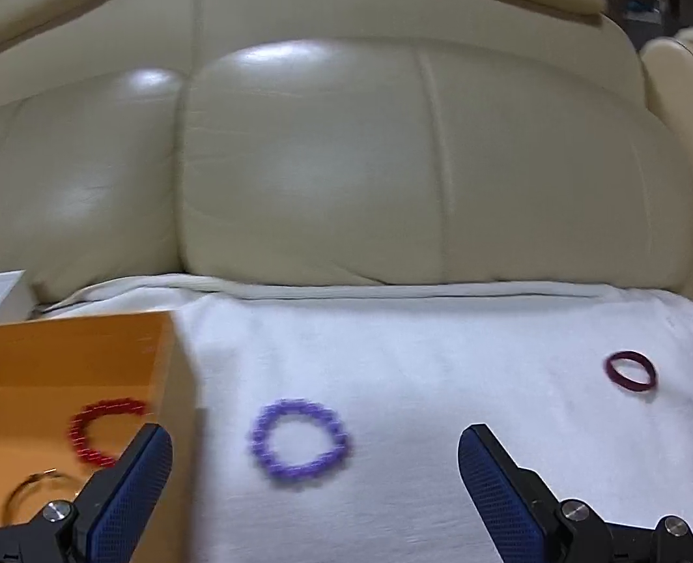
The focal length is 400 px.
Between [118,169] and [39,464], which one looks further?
[118,169]

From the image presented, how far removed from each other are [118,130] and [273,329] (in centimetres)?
27.5

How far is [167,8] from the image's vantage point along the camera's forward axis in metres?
0.407

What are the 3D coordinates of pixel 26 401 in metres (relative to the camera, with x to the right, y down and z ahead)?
(-0.225, 0.080, 0.205)

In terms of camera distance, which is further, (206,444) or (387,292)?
(387,292)

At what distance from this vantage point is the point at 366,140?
34.0 centimetres

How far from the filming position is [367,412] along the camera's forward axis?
9.16 inches

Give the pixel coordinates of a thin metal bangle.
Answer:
(39, 492)

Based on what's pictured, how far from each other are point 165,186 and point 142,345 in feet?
0.707

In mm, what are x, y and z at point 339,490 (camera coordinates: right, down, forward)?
(-2, 107, 186)

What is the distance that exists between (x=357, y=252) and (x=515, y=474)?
27.4 cm

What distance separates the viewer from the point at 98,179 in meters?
0.338

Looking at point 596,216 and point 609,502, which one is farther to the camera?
point 596,216

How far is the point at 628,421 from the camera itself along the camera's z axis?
225mm

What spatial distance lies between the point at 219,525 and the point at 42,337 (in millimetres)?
159

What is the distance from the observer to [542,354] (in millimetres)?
283

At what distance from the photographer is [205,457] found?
7.80 inches

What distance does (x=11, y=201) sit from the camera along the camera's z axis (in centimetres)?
31.2

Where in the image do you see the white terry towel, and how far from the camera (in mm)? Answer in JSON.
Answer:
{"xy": [443, 368], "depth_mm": 269}
